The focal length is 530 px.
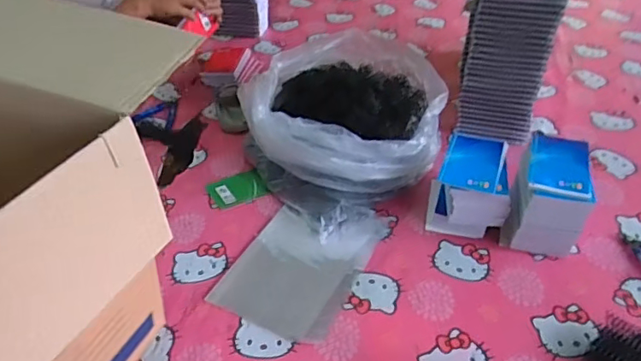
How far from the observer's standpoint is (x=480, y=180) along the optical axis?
0.778m

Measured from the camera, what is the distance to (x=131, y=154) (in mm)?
468

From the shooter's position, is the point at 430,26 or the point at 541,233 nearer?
the point at 541,233

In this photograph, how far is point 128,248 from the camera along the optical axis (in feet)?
1.618

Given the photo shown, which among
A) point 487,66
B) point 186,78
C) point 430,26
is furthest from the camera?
point 430,26

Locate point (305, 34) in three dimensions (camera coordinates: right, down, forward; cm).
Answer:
(-4.2, -40.7, 149.2)

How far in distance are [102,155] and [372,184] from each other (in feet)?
1.600

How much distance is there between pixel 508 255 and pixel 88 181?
607 mm

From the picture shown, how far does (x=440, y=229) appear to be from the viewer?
2.738 feet

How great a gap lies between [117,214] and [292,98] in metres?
0.538

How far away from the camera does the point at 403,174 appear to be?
0.875m

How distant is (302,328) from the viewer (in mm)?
711

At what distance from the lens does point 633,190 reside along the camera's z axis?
91.6cm

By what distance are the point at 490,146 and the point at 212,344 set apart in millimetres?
513

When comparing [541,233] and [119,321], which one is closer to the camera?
[119,321]

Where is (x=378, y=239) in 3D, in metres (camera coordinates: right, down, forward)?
(0.090, 0.093, 0.833)

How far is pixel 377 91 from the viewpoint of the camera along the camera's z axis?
89.5 centimetres

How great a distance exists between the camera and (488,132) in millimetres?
1005

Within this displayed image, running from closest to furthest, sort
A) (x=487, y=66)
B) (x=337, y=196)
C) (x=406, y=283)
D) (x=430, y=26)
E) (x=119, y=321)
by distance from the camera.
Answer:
(x=119, y=321) → (x=406, y=283) → (x=337, y=196) → (x=487, y=66) → (x=430, y=26)

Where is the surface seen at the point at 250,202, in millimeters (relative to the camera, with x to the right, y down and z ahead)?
(-120, 37, 918)

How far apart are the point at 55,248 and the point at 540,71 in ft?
2.685

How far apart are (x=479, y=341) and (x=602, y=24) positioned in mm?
1190

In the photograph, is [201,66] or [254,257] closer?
[254,257]
